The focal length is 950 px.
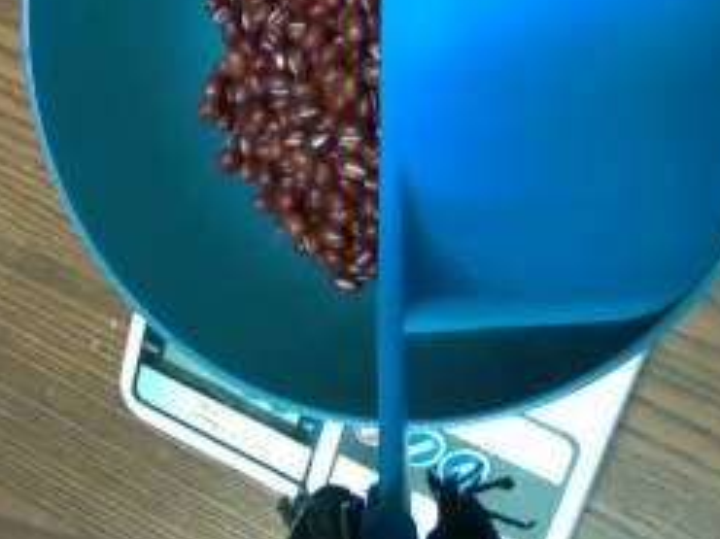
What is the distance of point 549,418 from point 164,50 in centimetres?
14.4

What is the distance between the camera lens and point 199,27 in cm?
25.4

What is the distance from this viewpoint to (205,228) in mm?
240

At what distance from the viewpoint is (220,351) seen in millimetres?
212

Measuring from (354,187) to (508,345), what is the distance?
58 millimetres

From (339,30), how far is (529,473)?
135 millimetres

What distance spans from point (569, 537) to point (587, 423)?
38mm

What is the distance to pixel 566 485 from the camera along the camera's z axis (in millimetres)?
268

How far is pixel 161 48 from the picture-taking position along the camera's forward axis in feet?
0.808

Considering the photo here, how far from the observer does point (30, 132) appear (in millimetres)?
344

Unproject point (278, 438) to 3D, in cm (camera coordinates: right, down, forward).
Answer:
(-2.5, 5.2, 30.4)

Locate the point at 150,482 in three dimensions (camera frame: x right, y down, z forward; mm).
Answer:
(-73, 74, 345)

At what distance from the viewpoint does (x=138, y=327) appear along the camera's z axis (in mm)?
317

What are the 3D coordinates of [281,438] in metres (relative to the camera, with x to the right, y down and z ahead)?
(-0.024, 0.052, 0.304)

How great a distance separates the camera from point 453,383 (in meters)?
0.197

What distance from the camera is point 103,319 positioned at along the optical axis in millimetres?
343

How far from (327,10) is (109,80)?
0.057 m
